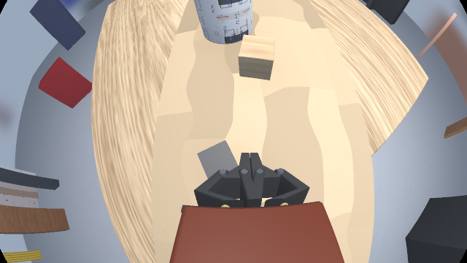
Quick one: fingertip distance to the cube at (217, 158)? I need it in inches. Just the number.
1.1
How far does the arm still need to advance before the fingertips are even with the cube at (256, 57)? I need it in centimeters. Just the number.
5.8
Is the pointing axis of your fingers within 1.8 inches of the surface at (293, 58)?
no
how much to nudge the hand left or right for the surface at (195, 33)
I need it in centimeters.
left 7.7
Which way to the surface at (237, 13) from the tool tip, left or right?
left
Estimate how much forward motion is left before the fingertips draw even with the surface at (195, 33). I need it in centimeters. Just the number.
15.6
